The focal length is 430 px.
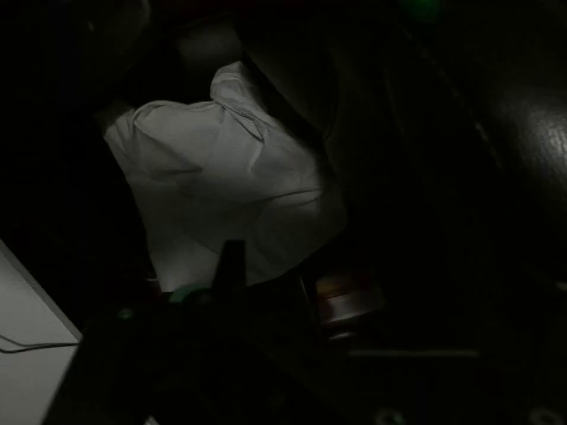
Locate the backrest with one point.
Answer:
(553, 154)

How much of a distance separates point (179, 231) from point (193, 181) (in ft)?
0.297

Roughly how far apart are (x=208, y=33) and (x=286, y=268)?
0.381 m

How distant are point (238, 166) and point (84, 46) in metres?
0.243

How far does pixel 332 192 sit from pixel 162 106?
0.896 ft

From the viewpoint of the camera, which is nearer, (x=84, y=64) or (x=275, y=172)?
(x=84, y=64)

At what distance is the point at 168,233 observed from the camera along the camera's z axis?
2.238 ft

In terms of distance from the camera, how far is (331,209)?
0.655m

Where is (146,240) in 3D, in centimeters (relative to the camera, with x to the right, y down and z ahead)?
(-22.2, 4.6, 69.9)

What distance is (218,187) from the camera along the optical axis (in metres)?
0.635

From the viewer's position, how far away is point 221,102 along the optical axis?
1.989 feet

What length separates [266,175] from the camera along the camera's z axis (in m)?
0.621

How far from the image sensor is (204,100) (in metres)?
0.682

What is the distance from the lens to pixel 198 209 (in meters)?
0.660

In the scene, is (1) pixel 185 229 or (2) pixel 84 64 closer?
(2) pixel 84 64

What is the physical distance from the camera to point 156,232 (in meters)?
0.685

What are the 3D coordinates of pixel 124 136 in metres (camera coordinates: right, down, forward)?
(-0.231, -0.112, 0.629)
